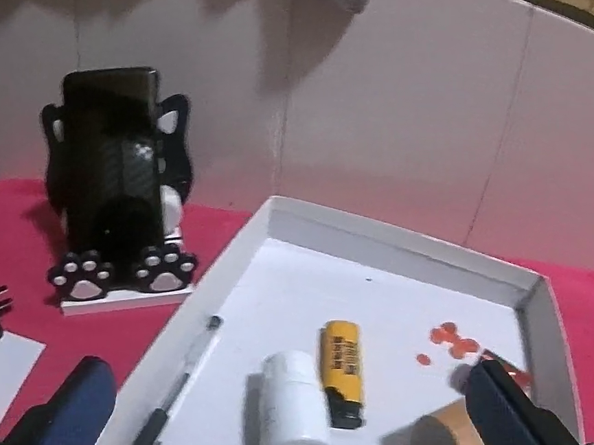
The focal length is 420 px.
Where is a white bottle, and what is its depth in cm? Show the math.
Pixel: (293, 399)
Opposite edges: (259, 408), (327, 408)
Size in the image = 327 − 259 = 68 px
Real size ≈ 3.5 cm
Distance from the camera = focal length × real size / size in the image = 420 × 3.5 / 68 = 21.6 cm
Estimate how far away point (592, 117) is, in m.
0.31
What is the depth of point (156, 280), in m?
0.28
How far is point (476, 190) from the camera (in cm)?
37.0
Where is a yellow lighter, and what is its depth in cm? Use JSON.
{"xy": [343, 383], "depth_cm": 24.5}
